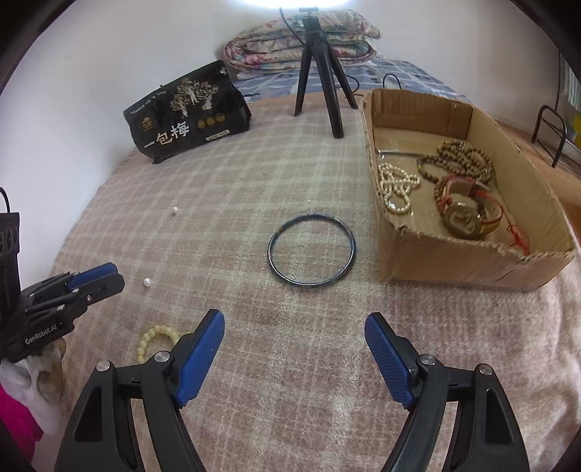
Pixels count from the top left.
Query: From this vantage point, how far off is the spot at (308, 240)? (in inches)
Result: ~7.2 inches
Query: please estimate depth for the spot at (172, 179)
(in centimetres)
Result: ~30.8 centimetres
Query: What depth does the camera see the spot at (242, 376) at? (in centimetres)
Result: ~13.3 centimetres
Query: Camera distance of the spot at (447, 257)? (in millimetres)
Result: ~99 millimetres
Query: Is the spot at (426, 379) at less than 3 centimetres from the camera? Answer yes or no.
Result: no
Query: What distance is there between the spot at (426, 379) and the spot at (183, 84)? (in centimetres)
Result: ~45.7 centimetres
